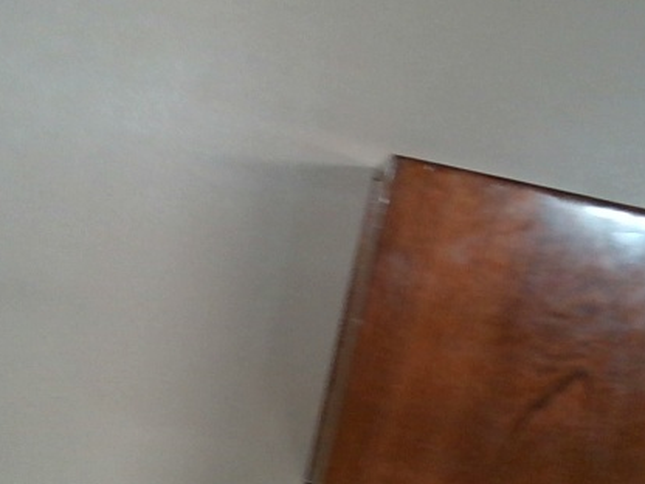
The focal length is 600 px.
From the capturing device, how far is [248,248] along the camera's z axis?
24.42 inches

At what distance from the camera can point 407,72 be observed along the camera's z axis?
60.3 cm

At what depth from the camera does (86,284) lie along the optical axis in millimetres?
627

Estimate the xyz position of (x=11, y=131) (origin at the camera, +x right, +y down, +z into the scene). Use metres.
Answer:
(-0.317, -0.113, 0.618)

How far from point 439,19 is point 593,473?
0.428 m

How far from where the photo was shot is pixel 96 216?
2.042 ft

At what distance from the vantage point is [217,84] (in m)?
0.610

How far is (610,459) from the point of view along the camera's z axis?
40.9 centimetres

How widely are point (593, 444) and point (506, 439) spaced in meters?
0.061

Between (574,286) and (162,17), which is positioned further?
(162,17)

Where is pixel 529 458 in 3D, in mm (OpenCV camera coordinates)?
(146, 152, 411)

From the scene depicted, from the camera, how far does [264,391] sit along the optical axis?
63.0 cm

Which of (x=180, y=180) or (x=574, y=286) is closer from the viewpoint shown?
(x=574, y=286)

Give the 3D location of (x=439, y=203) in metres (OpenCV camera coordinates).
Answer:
(0.077, -0.025, 0.402)

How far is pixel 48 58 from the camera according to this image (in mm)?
612

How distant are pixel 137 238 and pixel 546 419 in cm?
42.7

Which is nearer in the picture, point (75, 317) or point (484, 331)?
point (484, 331)

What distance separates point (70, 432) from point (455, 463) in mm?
437

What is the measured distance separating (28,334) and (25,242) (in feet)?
0.322

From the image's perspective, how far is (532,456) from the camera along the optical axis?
1.347 feet

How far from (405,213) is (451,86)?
0.251 meters
